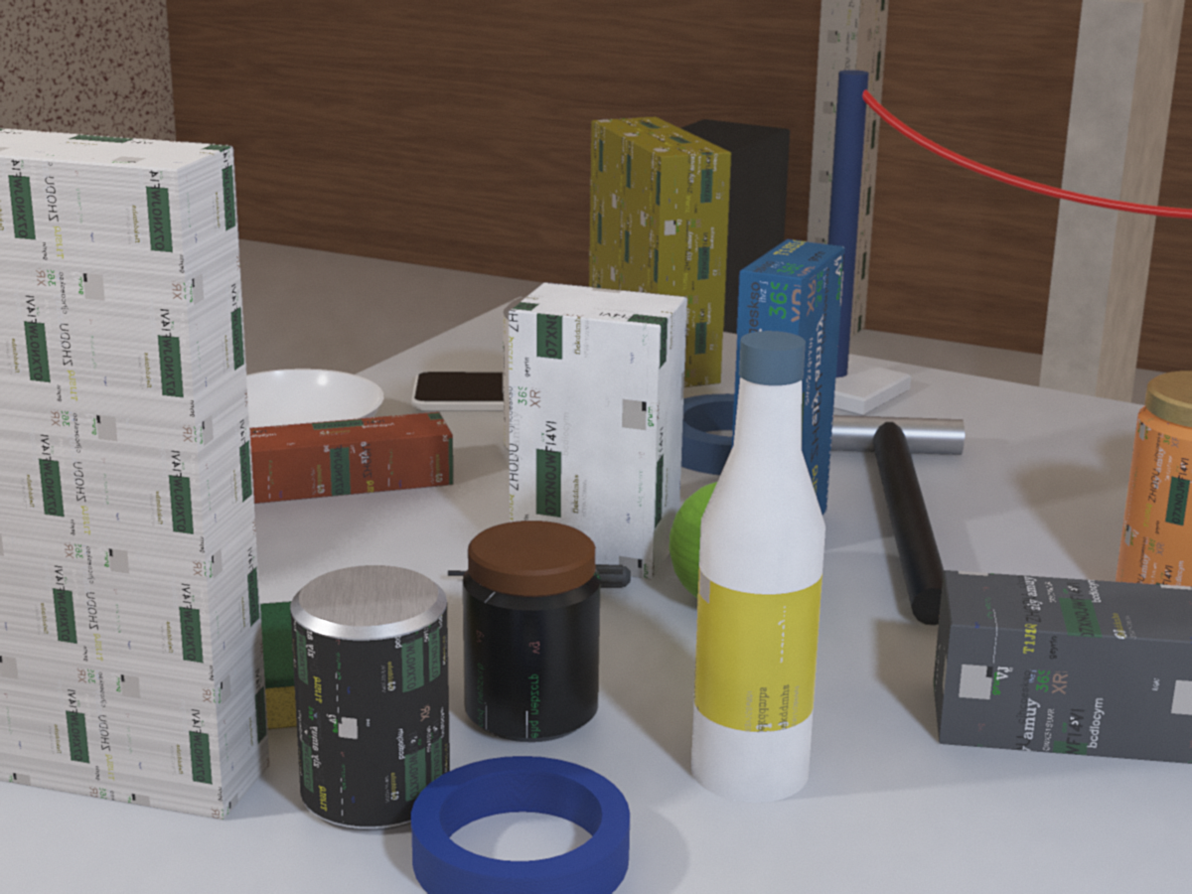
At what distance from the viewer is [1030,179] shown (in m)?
3.858

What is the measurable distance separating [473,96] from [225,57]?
0.737 m

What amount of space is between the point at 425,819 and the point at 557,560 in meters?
0.155

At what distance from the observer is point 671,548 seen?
41.86 inches

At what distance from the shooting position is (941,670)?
3.102 ft

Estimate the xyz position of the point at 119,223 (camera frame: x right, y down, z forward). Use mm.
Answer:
(-204, -96, 755)

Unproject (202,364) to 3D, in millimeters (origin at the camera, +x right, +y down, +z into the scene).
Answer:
(-174, -37, 781)

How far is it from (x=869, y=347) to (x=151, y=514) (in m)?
3.319

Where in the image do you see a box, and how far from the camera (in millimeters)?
(663, 225), 1396 millimeters

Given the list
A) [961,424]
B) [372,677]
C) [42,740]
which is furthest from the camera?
[961,424]

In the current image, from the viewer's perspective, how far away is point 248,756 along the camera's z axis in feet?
2.871

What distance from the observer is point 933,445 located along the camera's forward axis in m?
1.310

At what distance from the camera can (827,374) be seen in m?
1.164

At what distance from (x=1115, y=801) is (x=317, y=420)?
0.699 meters

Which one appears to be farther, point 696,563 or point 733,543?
point 696,563

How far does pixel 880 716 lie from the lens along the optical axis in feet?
3.144

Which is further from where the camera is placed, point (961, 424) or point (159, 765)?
point (961, 424)

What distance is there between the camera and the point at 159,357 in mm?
774
